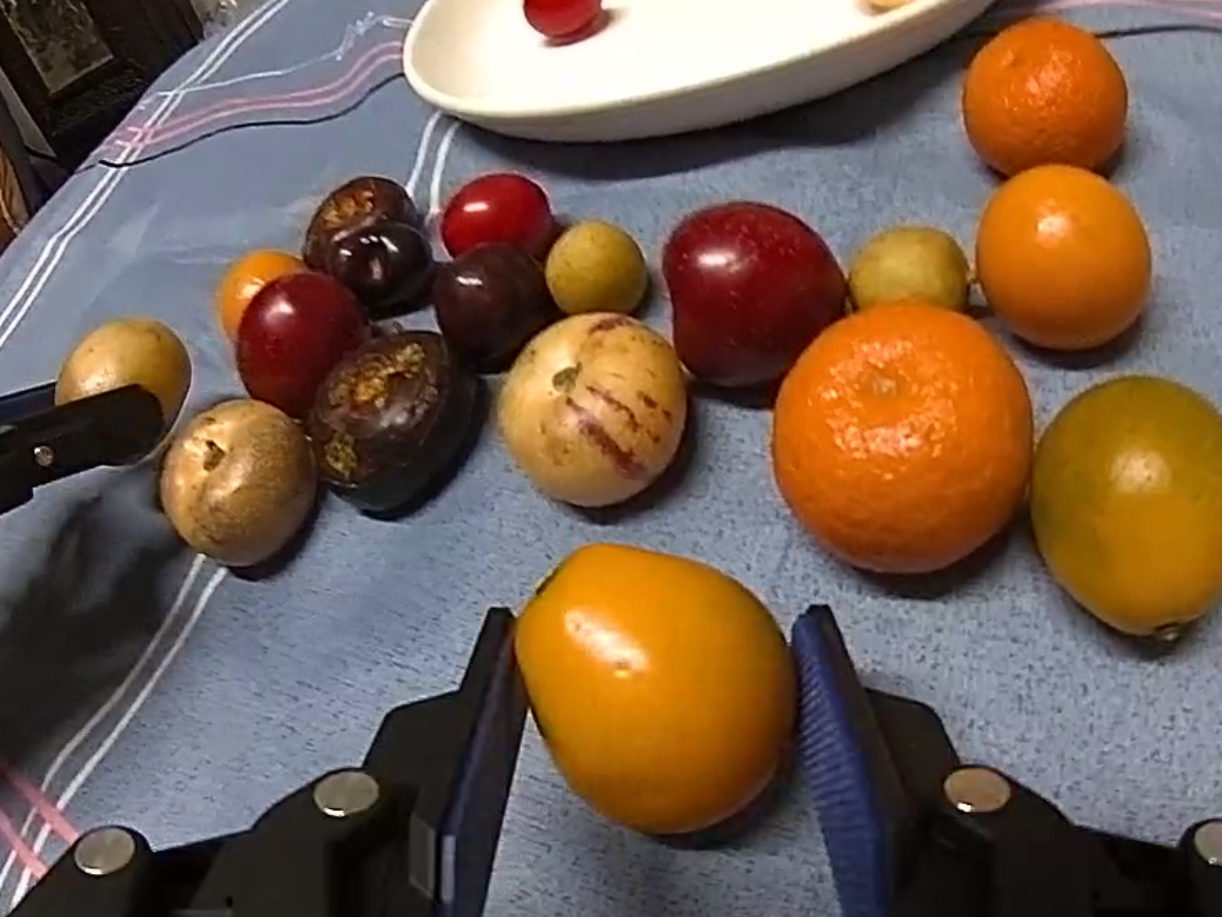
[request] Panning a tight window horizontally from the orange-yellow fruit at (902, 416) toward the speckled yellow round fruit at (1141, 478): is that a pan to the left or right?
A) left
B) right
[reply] B)
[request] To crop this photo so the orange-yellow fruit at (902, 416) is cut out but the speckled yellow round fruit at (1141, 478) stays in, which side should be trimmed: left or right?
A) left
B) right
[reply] A)
